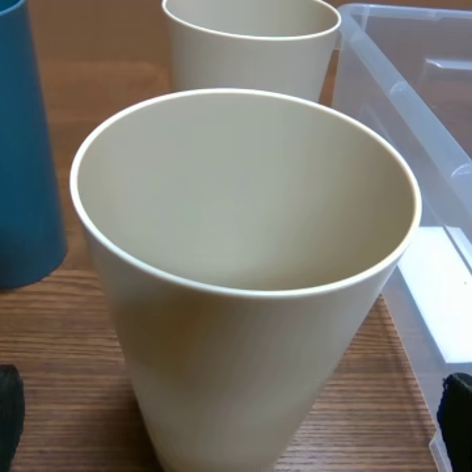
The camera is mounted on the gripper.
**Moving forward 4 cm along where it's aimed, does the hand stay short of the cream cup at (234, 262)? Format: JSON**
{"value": true}

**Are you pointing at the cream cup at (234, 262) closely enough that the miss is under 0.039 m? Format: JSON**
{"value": true}

